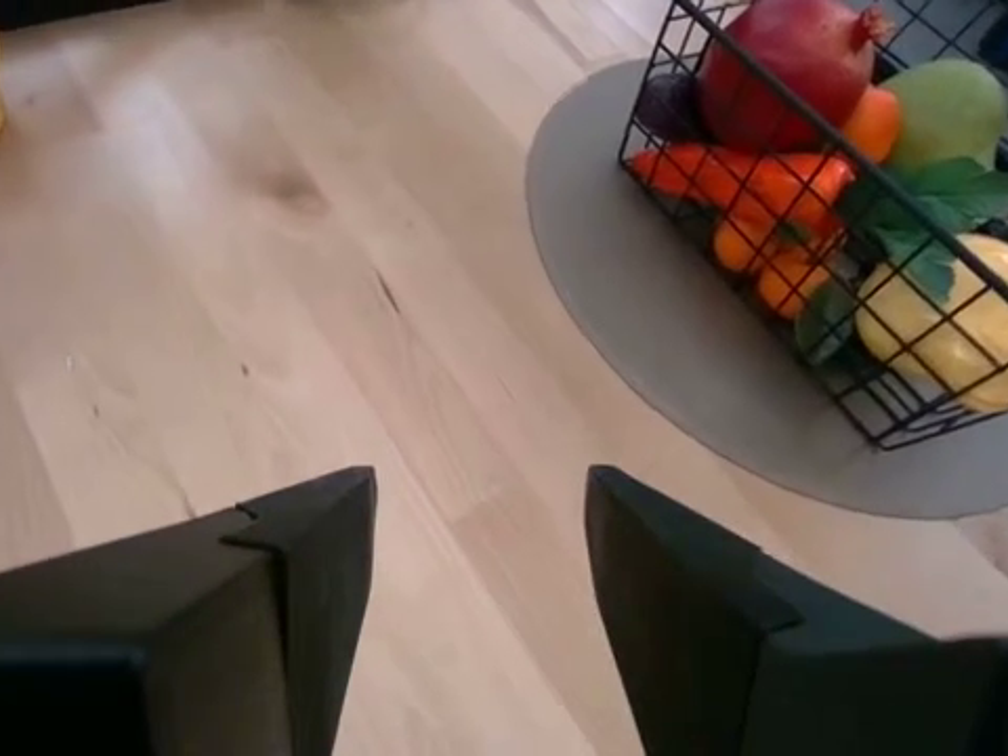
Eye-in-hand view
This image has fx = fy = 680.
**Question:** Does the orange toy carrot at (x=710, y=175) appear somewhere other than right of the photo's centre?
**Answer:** no

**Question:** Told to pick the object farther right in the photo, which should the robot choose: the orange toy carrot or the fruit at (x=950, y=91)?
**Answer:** the fruit

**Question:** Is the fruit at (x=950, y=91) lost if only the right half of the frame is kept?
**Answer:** no

